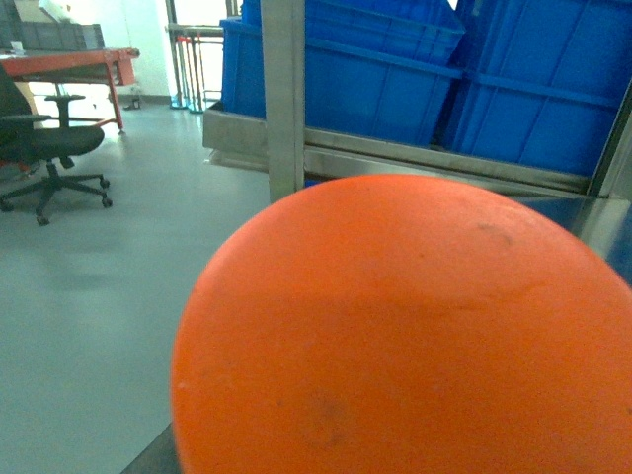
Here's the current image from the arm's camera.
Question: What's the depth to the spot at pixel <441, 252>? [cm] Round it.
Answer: approx. 8 centimeters

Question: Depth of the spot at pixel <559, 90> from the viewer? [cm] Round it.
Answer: approx. 72 centimeters

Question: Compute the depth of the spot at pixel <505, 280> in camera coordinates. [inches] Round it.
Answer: approx. 3 inches

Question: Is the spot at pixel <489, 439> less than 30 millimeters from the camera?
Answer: no

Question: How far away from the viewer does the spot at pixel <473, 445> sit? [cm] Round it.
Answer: approx. 6 centimeters

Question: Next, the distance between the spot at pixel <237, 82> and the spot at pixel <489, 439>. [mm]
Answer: approx. 808 millimeters

